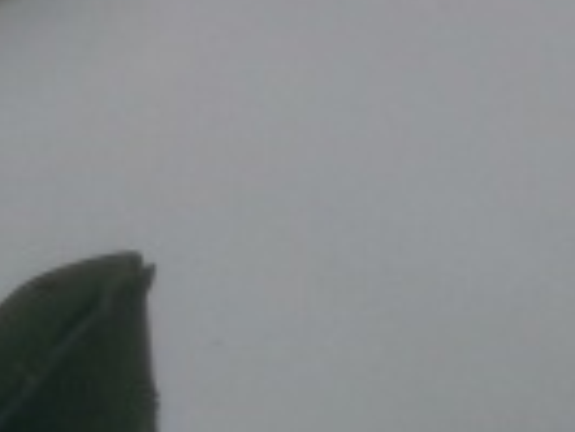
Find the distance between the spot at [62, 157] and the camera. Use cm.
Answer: 30.4 centimetres
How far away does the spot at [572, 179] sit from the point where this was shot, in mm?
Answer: 264 millimetres
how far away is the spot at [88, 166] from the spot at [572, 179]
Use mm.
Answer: 146 millimetres
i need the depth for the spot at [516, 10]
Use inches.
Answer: 12.7 inches
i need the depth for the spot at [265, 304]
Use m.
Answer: 0.251 metres
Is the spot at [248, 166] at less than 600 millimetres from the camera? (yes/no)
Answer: yes
